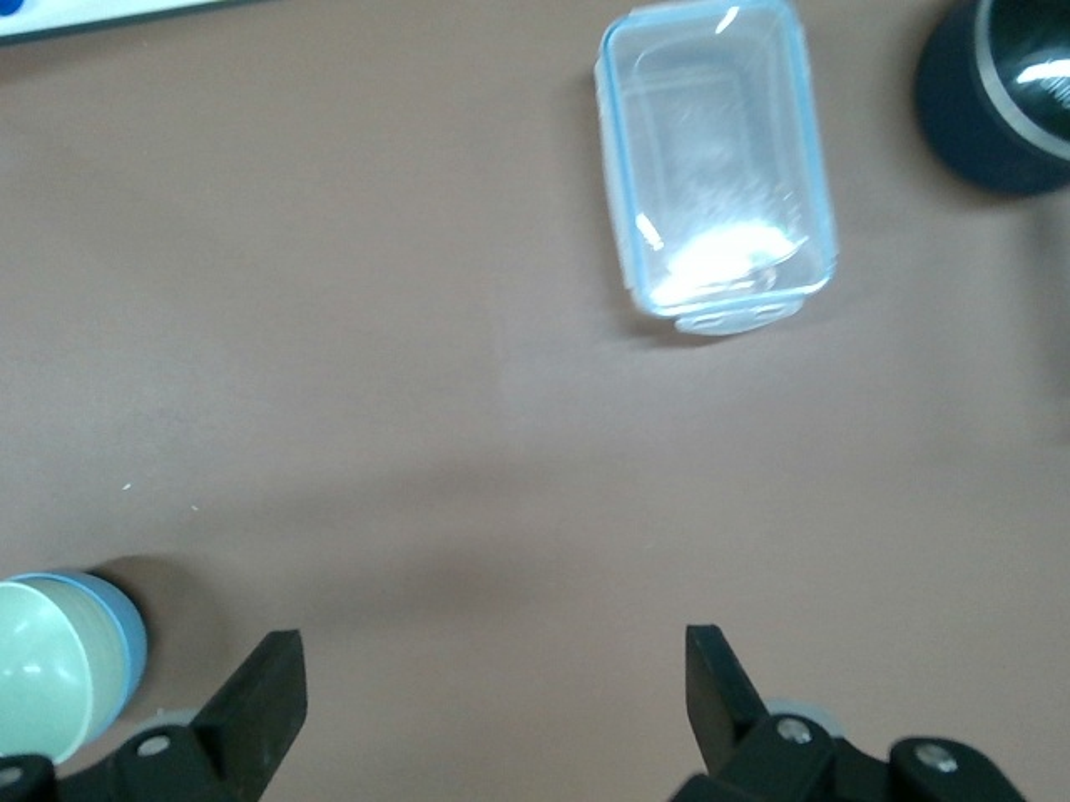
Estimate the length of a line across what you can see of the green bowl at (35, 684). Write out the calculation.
Real size ≈ 12.4 cm
Edges: (64, 583), (64, 759)
Apparent size = 759 - 583 = 176 px
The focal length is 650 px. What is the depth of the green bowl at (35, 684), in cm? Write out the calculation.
Distance from the camera = focal length * real size / apparent size = 650 * 12.4 / 176 = 45.8 cm
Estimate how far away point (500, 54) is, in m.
0.495
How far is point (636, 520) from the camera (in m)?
0.501
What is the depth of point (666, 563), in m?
0.501
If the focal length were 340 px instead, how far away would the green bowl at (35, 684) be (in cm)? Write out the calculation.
Distance from the camera = focal length * real size / apparent size = 340 * 12.4 / 176 = 24.0 cm
